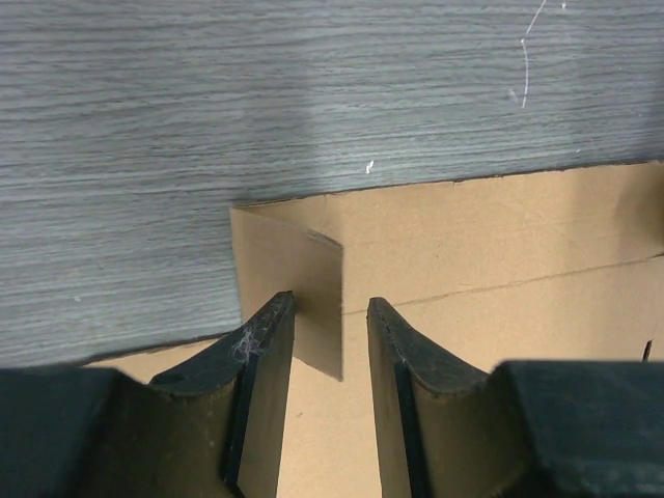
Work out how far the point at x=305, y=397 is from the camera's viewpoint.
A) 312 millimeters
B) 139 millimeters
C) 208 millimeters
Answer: C
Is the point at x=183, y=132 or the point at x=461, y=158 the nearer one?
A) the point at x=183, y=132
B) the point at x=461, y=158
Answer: A
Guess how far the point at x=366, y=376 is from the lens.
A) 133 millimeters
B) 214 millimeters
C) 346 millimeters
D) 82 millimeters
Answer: B
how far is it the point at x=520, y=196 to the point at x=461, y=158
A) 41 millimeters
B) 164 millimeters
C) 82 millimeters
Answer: A
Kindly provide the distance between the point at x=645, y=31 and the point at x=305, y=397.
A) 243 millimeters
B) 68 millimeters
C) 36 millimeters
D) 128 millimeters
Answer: A
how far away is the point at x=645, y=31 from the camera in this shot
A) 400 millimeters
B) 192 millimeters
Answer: B
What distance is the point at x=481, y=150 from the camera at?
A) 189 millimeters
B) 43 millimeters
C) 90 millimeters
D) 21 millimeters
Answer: A
